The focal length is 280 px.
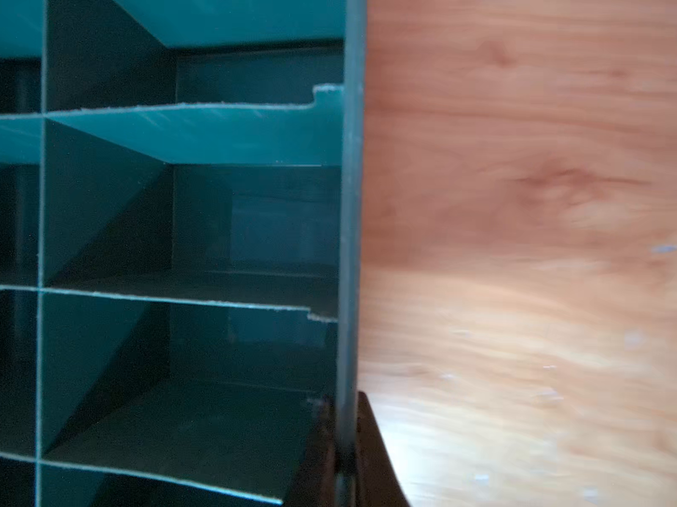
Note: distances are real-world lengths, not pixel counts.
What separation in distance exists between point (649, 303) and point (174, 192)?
25.7cm

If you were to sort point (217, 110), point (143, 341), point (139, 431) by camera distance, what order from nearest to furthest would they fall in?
point (217, 110) → point (139, 431) → point (143, 341)

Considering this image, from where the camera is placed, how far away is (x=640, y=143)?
0.133 m

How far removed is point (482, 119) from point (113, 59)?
0.180 meters

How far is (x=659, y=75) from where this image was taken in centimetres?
13.1

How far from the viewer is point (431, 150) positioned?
0.149 m

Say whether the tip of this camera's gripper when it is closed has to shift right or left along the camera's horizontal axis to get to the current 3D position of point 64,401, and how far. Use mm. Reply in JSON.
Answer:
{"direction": "left", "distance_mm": 109}

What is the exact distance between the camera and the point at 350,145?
68mm

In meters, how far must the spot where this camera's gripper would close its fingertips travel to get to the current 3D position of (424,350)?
0.073

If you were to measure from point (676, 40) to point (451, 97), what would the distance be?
105 mm

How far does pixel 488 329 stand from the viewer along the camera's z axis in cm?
14.7

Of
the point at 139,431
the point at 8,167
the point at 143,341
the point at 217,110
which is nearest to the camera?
the point at 217,110

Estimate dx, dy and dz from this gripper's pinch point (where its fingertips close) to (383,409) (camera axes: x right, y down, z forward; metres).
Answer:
(0.024, 0.032, 0.062)

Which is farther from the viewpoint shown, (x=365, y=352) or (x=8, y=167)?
(x=8, y=167)

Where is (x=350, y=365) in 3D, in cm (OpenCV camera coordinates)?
(0.3, 2.6, 7.2)

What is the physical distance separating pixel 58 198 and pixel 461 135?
181 millimetres

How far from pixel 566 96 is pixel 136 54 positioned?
216 millimetres

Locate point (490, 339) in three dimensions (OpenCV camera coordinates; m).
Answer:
(0.079, 0.042, 0.147)

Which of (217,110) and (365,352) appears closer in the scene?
(217,110)

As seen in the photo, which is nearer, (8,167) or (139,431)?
(139,431)

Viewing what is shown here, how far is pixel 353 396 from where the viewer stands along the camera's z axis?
7.2cm

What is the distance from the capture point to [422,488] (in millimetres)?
155

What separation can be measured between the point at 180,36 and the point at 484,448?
0.259 meters

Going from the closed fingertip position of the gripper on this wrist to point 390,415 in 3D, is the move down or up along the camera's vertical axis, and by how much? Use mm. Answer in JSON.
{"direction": "down", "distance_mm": 35}

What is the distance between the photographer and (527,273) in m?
0.143

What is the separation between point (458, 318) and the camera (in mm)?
150

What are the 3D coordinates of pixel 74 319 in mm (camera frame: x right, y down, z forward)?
(-107, 25, 119)
